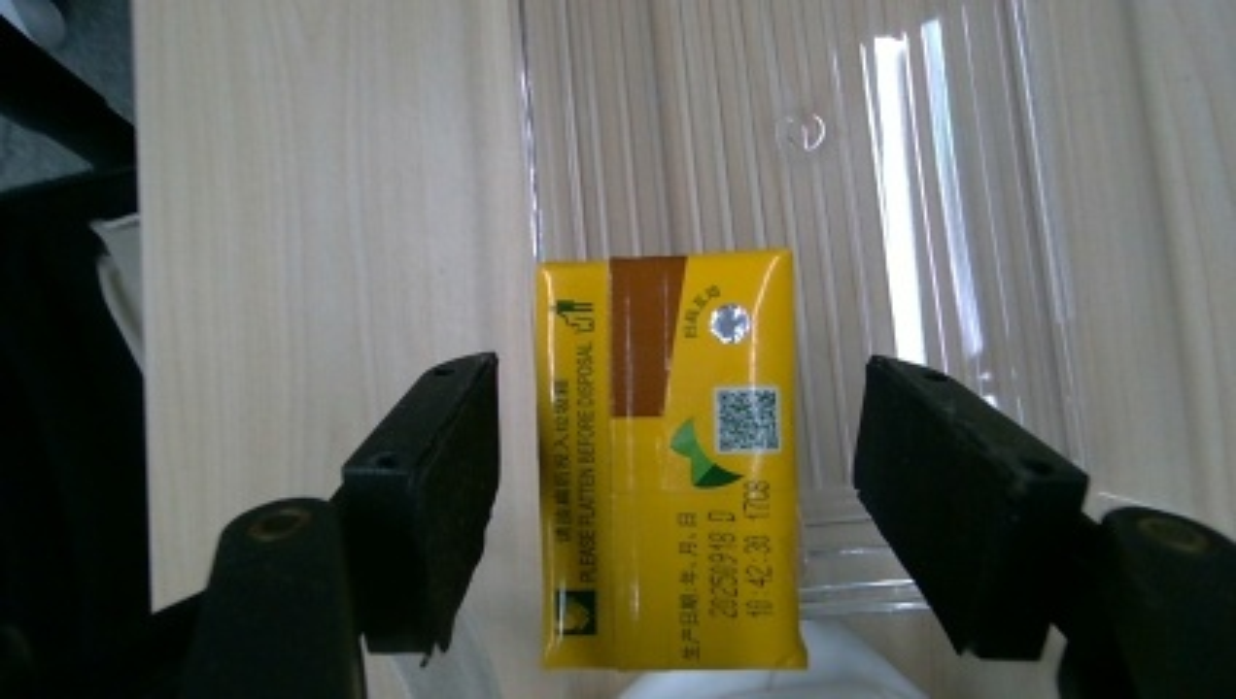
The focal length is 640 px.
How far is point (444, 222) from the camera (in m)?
0.22
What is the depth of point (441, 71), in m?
0.22
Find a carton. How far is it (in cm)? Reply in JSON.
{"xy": [671, 449], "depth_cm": 9.6}
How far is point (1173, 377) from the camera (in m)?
0.20
